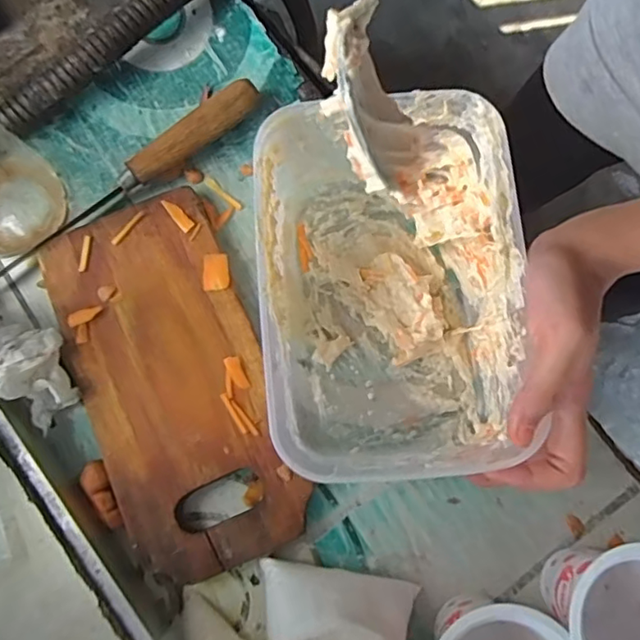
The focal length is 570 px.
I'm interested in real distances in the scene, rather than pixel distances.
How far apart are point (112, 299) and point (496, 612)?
0.28 m

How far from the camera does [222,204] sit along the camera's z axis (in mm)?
391

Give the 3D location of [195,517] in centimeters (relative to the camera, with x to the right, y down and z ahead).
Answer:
(-7.5, 11.9, 34.8)

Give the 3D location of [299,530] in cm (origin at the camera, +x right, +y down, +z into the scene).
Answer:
(-1.2, 12.1, 33.1)

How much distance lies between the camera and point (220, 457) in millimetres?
343

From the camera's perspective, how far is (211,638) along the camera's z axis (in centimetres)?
31.7

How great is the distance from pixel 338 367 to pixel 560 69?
14.20 inches

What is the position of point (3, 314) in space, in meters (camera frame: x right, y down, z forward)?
(-0.210, -0.004, 0.381)

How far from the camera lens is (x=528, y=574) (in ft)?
1.10

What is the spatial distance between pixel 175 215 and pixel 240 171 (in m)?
0.06

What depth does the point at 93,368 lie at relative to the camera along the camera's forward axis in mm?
355

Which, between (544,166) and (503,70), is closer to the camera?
(544,166)

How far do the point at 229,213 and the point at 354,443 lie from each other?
0.565ft

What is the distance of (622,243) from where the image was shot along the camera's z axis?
27.0cm

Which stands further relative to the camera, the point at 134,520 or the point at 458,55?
the point at 458,55

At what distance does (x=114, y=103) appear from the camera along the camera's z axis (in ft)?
1.34

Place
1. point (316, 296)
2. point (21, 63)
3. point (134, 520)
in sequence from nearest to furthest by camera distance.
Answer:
point (134, 520)
point (316, 296)
point (21, 63)

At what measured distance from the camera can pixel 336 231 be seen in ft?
1.24

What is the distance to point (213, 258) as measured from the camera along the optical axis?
36.5cm

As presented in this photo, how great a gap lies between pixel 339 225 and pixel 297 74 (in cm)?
11.8

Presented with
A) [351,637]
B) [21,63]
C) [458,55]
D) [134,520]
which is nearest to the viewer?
[351,637]

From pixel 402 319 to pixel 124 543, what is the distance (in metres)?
0.22
